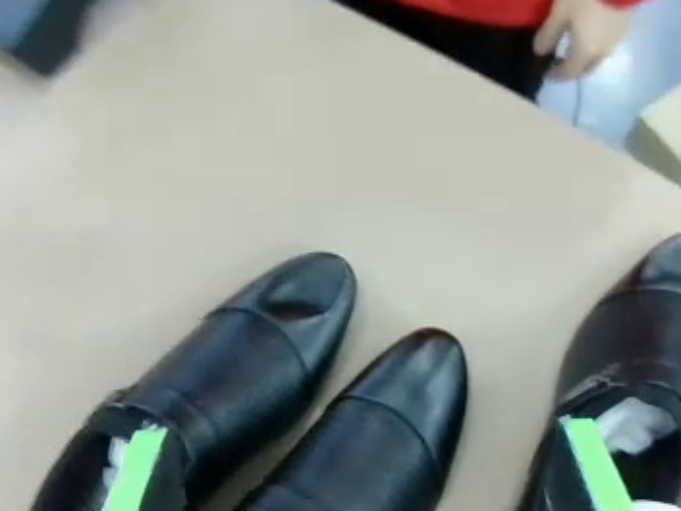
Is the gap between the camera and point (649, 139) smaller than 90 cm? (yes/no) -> No
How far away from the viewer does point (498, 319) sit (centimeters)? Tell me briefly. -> The depth of point (498, 319) is 45.2 cm.
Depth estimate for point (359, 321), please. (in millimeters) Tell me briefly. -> Seen from the camera, point (359, 321) lies at a depth of 458 mm.
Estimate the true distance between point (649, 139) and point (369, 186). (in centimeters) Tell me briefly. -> The straight-line distance between point (649, 139) and point (369, 186) is 106.3 cm.
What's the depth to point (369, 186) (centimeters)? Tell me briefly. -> From the lens, point (369, 186) is about 49.7 cm away.
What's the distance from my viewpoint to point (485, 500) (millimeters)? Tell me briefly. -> The distance from the camera to point (485, 500) is 406 mm.
